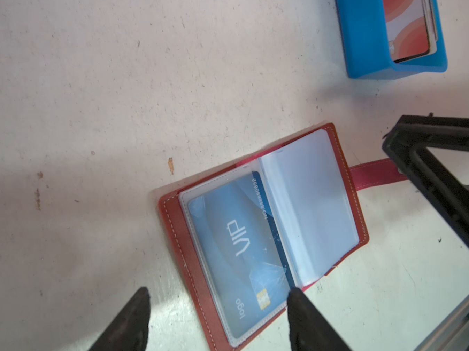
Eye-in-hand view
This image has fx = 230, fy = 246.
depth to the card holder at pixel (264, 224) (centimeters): 16
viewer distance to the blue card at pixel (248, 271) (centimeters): 15
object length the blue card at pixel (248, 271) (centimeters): 9
